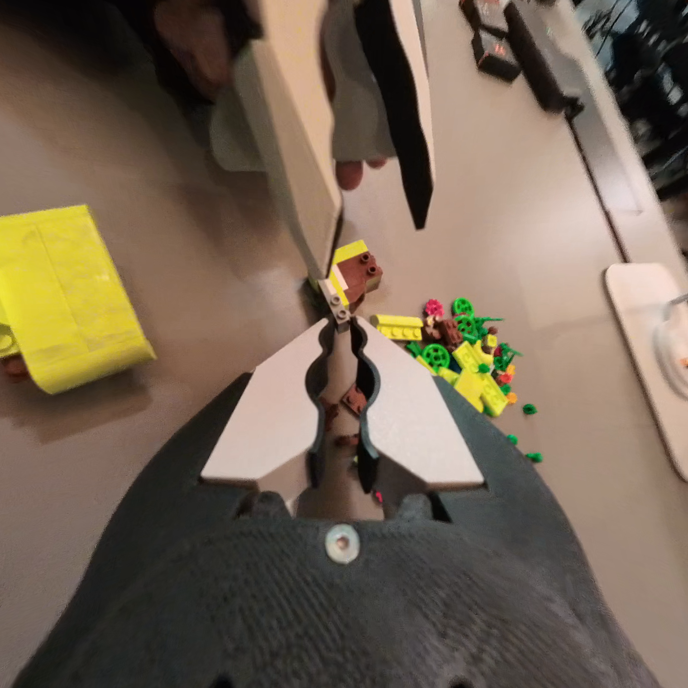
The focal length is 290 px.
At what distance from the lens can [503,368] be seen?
208 mm

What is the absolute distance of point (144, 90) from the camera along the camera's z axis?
155 mm

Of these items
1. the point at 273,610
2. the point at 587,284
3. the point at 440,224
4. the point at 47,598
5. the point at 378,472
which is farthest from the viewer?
the point at 587,284

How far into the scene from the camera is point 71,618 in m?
0.04

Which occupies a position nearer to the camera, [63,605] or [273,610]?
[273,610]

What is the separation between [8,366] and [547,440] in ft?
0.97

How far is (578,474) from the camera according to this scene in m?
0.22

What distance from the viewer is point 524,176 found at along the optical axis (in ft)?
0.96

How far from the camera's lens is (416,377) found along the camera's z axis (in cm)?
9.4

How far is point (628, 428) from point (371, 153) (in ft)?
1.05

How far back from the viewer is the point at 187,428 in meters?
0.08

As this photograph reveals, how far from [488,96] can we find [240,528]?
16.51 inches

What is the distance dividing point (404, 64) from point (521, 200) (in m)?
0.22

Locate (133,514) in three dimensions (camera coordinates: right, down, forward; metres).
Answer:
(-0.042, 0.034, 0.058)

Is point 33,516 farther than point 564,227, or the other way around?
point 564,227

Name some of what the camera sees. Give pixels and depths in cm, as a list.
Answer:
- thin grey plate (339, 312): 14.5 cm
- large yellow block (67, 297): 9.9 cm

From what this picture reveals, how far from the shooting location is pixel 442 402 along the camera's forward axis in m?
0.08

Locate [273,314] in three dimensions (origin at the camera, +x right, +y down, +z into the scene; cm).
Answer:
(-3.8, -1.6, 15.5)
